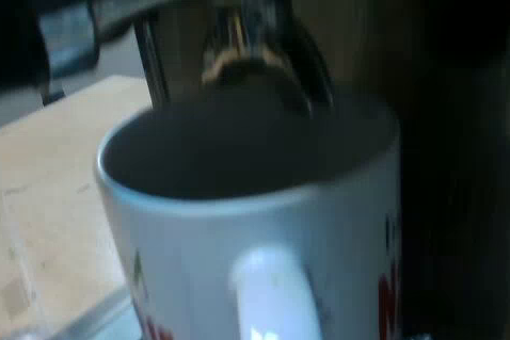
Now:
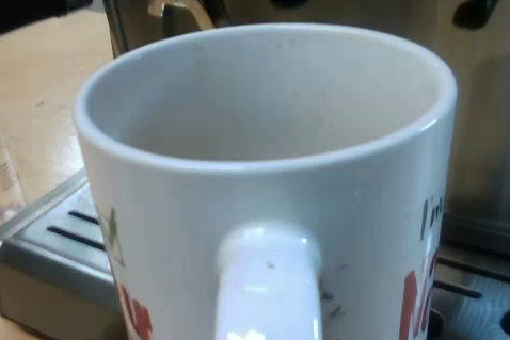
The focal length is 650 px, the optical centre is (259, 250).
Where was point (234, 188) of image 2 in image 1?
moved
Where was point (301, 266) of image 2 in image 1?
moved
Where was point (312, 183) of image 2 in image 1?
moved
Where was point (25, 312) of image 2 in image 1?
out of view
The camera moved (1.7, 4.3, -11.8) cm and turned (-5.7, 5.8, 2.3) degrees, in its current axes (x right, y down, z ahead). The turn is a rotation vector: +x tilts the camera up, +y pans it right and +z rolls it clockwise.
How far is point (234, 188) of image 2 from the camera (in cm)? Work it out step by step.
Same point in image 1: it moved, so can't triangulate
Depth by eye ≈ 11.8 cm
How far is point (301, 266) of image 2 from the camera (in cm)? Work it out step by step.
Same point in image 1: it moved, so can't triangulate
Depth by eye ≈ 10.9 cm
